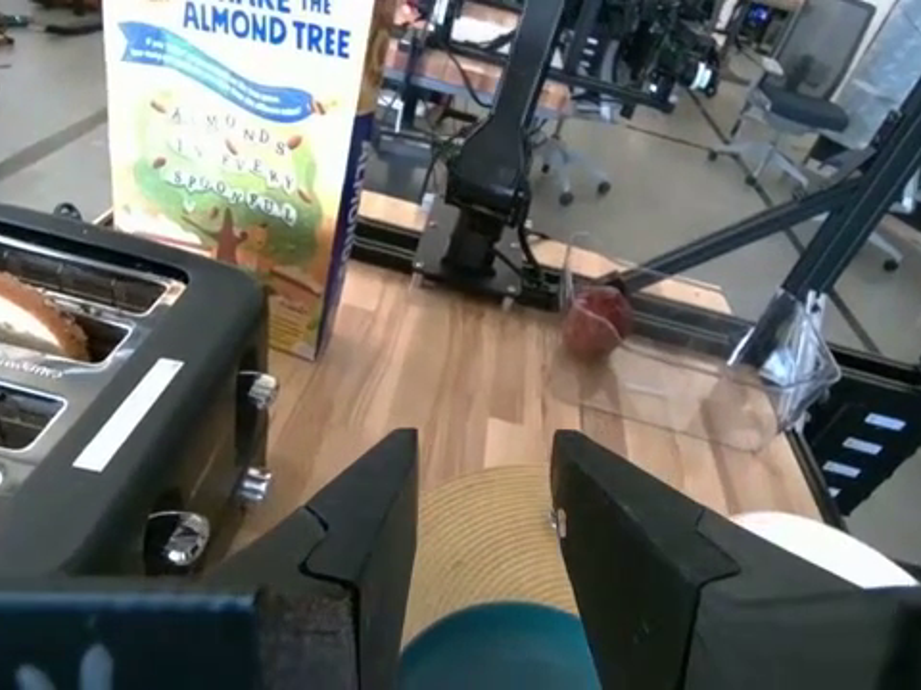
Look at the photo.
The toaster at (12, 384), relative to the gripper: left side or right side?
1: left 2: right

1

What's the approach-axis offset to the toaster at (12, 384) from the fingertips?
1: 0.163 m 2: 0.295 m 3: 0.089 m 4: 0.049 m

1

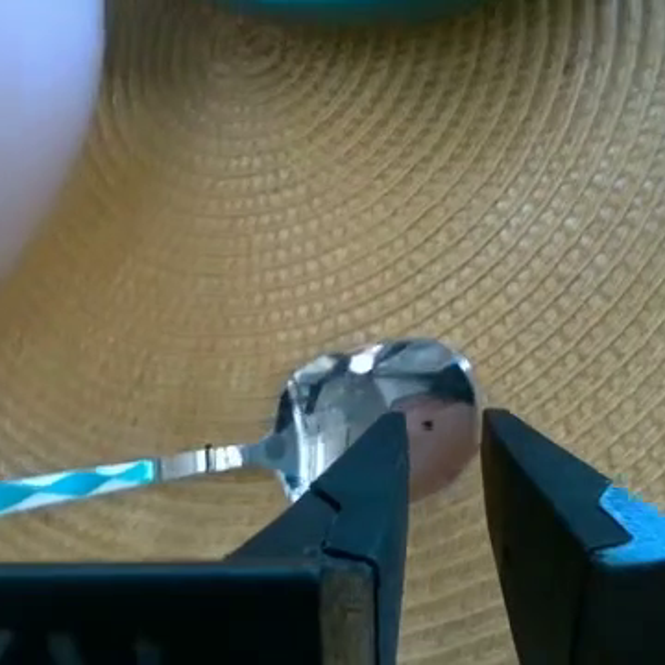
The small metal spoon at (338, 399), relative to the gripper: left side or right side?
1: right 2: left

2

What's the approach-axis offset to the small metal spoon at (338, 399) from the fingertips?
1: 0.030 m 2: 0.019 m 3: 0.046 m

1

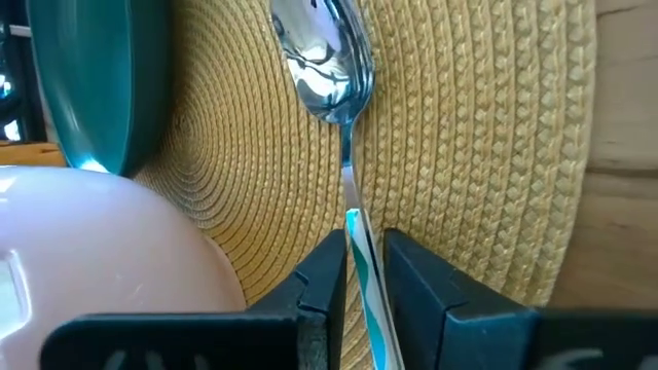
The small metal spoon at (328, 57), relative to the gripper: left side or right side?
1: right 2: left

2

What's the approach-axis offset to the dark teal plate at (98, 83) from the fingertips?
1: 0.048 m 2: 0.089 m 3: 0.163 m

3

